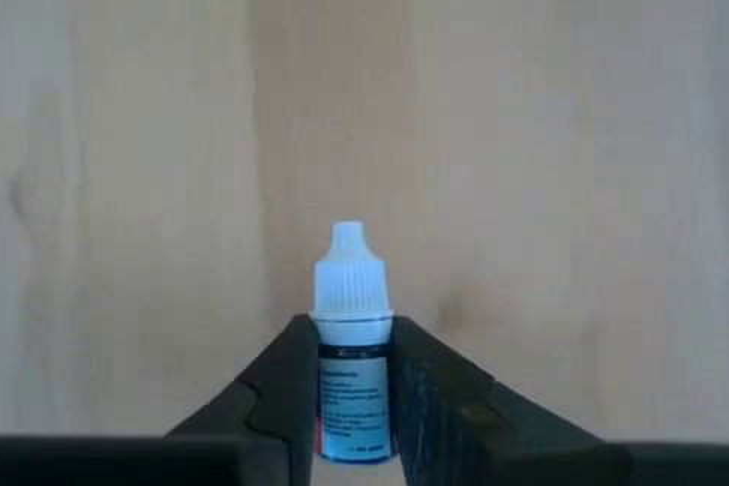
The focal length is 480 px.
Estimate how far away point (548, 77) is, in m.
0.144
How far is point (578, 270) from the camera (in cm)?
14.1
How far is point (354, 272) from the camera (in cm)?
9.7
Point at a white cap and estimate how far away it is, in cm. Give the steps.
Pixel: (351, 269)
Endpoints: (315, 270), (384, 270)
Apparent span = 384 - 315 = 69 px
Real span ≈ 1.4 cm
Distance from the camera = focal length · real span / apparent span = 480 · 1.4 / 69 = 9.7 cm
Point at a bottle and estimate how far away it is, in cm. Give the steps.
Pixel: (351, 314)
Endpoints: (351, 221), (351, 462)
Apparent span = 462 - 221 = 241 px
Real span ≈ 4.8 cm
Distance from the camera = focal length · real span / apparent span = 480 · 4.8 / 241 = 9.6 cm
